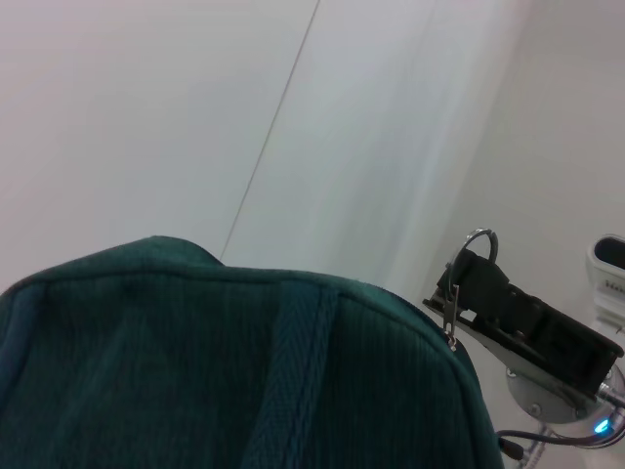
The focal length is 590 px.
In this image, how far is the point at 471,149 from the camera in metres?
1.460

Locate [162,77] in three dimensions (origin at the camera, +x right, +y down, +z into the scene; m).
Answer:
(-0.120, -0.134, 0.500)

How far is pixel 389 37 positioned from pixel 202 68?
0.397 meters

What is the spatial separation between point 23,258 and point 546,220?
128.3 centimetres

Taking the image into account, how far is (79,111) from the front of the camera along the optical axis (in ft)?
1.450

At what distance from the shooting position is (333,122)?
796mm

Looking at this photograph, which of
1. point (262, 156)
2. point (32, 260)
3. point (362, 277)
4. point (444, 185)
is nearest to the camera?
point (32, 260)

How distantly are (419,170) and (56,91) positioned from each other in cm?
85.7

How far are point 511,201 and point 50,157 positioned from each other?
1.253 metres

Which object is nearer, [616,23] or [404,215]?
[404,215]

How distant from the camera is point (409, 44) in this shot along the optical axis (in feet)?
3.013

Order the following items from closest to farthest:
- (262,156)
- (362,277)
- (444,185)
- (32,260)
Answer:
1. (32,260)
2. (262,156)
3. (362,277)
4. (444,185)

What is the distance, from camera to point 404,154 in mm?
1073

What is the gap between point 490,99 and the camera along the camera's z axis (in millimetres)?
1447

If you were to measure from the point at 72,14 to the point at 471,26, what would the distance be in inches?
35.61

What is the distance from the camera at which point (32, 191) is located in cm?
43.3

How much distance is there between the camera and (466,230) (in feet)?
4.913

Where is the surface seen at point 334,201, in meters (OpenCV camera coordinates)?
(0.042, -0.054, 0.892)

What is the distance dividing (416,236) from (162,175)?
0.868 m

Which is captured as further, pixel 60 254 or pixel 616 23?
pixel 616 23

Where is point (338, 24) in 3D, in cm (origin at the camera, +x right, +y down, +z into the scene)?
(3.8, -25.4, 71.5)

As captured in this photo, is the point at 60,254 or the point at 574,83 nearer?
the point at 60,254

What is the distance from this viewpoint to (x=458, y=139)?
1.337m
